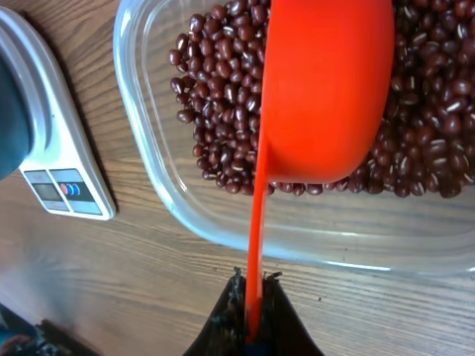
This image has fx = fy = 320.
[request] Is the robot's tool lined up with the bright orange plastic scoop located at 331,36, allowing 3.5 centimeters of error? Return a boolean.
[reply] false
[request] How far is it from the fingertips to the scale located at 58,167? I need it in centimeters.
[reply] 31.8 centimeters
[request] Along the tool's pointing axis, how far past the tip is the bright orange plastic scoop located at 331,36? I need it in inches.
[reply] 1.0 inches
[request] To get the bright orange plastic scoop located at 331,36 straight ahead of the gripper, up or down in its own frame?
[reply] up
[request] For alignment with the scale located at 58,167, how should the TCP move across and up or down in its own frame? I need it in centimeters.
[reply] left by 21.2 centimeters, then down by 5.7 centimeters
